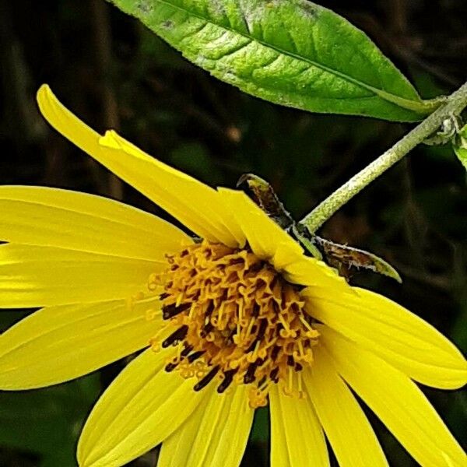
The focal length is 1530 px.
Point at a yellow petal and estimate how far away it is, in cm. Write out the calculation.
Location: (146, 173)
Endpoints: (37, 100), (241, 239)
Size in pixels = sqrt((241 - 37)**2 + (239 - 100)**2) = 247 px
Real size ~ 2.1 cm
Depth = focal length * real size / size in pixels = 1530 * 2.1 / 247 = 13.0 cm
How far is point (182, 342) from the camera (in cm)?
15.1
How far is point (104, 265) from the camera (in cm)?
15.0
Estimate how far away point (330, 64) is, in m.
0.14
